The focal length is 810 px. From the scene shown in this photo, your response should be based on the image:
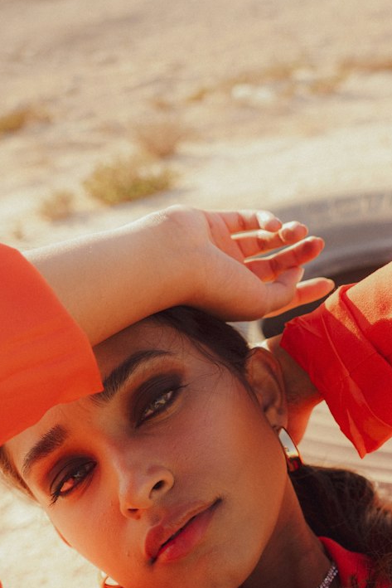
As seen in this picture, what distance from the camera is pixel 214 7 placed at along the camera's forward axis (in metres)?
15.0

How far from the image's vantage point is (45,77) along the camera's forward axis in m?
11.7

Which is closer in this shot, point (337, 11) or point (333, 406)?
point (333, 406)

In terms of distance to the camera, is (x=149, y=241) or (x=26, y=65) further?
(x=26, y=65)

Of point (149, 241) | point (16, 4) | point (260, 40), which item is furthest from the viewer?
point (16, 4)

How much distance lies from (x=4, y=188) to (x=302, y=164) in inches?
95.6

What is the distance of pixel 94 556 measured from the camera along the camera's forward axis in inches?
40.0

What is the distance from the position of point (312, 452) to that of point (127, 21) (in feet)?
44.9

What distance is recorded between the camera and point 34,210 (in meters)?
5.79

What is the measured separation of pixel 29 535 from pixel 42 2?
16.4m

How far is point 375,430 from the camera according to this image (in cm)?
116

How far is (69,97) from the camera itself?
10.4 metres

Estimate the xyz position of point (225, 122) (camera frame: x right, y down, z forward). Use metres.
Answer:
(0.28, -1.51, 7.52)

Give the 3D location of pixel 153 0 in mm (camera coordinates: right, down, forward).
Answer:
(-744, -5354, 15968)

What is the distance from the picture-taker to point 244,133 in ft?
23.2

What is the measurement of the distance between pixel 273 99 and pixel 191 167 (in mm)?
2099

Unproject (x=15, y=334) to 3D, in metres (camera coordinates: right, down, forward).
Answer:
(-0.18, 0.04, 0.82)

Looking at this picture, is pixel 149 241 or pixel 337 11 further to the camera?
pixel 337 11

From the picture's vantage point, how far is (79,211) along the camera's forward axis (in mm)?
5498

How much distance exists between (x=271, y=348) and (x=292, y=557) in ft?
1.06

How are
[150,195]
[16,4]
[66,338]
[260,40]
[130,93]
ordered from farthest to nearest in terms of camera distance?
[16,4], [260,40], [130,93], [150,195], [66,338]

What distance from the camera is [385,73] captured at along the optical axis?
340 inches

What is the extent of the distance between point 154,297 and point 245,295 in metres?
0.18
